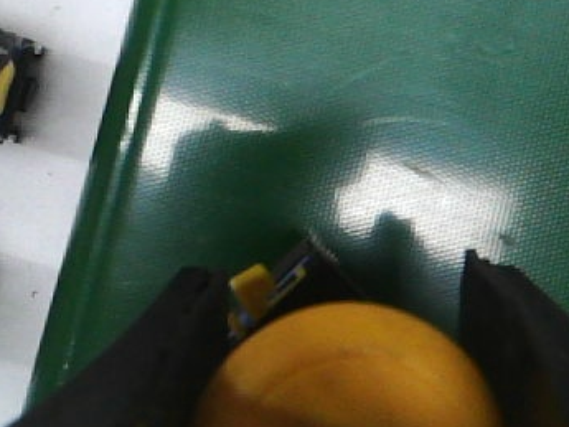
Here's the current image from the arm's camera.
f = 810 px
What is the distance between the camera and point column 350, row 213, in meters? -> 0.170 m from the camera.
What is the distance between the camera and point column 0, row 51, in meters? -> 0.198 m from the camera.
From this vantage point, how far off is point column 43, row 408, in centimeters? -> Maybe 8.4 cm.
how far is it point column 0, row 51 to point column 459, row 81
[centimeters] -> Roughly 11.0 cm in a straight line.
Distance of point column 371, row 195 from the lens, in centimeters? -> Depth: 16.9 cm.
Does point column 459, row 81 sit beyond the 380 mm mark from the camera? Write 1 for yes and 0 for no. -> 0
